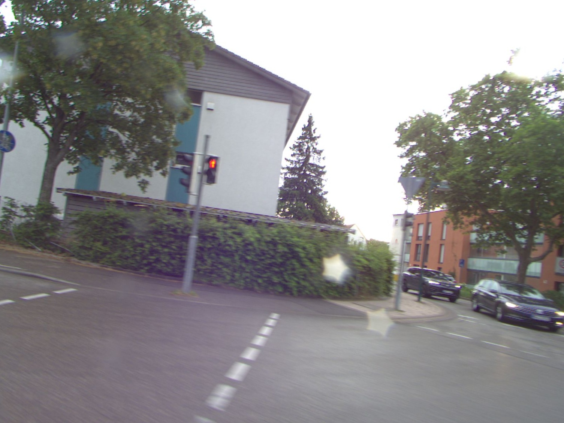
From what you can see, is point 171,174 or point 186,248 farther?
point 171,174

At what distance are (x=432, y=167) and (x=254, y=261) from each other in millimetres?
17202

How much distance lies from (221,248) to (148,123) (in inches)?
159

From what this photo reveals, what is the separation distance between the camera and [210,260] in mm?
9784

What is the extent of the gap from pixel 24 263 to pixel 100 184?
29.2 ft

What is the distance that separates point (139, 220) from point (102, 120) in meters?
3.74

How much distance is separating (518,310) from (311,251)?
308 inches

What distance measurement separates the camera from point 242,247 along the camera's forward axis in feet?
33.8

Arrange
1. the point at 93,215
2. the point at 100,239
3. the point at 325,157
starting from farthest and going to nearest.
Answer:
the point at 325,157
the point at 93,215
the point at 100,239

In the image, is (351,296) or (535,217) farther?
(535,217)

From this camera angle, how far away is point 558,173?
1864cm

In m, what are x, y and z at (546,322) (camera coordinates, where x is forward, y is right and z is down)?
(12.95, 8.80, 3.60)

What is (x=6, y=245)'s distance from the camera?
31.9 ft

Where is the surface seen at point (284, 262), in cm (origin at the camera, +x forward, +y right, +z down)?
(1081, 5, 145)

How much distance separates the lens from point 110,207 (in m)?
11.8

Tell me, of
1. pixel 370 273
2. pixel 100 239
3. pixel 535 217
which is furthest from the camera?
pixel 535 217

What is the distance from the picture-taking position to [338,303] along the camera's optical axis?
1094 cm

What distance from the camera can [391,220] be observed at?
257 feet

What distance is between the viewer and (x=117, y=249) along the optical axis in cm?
955

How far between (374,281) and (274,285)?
16.7ft

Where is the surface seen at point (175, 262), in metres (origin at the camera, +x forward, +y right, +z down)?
(9.50, -2.81, 1.28)

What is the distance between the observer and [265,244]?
410 inches

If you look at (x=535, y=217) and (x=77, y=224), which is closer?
(x=77, y=224)
